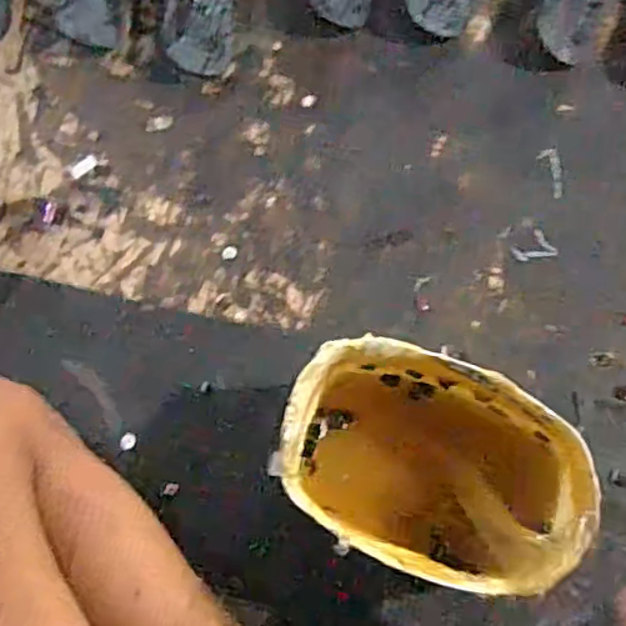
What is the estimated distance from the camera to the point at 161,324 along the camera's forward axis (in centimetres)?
62.1

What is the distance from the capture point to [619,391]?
0.576 meters

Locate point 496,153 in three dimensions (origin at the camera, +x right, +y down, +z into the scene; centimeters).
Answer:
(17.3, -15.0, 64.7)

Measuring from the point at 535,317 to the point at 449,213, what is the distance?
122mm

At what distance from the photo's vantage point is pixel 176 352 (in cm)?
61.4

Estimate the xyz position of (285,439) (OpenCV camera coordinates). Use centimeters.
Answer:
(-1.7, 8.1, 46.3)

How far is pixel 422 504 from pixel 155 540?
7.52 inches

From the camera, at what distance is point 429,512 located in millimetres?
510

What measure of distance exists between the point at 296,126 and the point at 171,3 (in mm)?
178

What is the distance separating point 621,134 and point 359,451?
38.1cm

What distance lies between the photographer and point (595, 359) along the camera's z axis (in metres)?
0.587

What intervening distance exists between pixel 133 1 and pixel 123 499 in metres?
0.475

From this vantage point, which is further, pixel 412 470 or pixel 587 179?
pixel 587 179

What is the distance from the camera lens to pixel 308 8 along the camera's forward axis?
701mm

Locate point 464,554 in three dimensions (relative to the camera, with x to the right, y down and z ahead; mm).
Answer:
(106, 168, 494)

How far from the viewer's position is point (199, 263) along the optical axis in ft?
2.090

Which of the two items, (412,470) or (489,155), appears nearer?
(412,470)

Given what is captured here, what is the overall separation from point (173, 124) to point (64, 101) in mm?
113

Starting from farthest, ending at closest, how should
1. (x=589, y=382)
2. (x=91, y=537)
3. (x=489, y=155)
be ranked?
1. (x=489, y=155)
2. (x=589, y=382)
3. (x=91, y=537)

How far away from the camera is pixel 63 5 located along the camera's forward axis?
2.301ft

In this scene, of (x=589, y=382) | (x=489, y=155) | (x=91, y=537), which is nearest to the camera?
(x=91, y=537)

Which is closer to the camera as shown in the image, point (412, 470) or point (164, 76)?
point (412, 470)

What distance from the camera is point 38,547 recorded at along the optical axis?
471 mm
